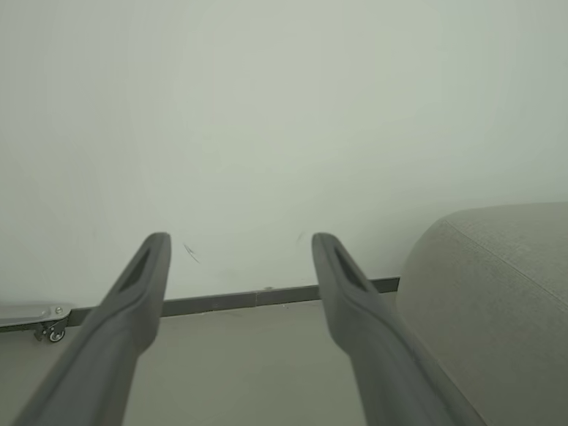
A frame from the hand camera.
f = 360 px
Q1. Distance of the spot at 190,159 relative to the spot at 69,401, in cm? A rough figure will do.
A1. Around 73 cm, point to point.

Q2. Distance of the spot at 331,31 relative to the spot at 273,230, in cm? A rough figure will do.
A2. Around 45 cm, point to point.

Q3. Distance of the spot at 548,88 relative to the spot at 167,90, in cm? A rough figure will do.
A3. Around 89 cm, point to point.

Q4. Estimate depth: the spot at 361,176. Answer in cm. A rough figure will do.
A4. About 88 cm from the camera.

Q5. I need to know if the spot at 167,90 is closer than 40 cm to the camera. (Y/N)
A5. N

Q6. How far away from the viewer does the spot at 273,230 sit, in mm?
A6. Roughly 876 mm from the viewpoint.

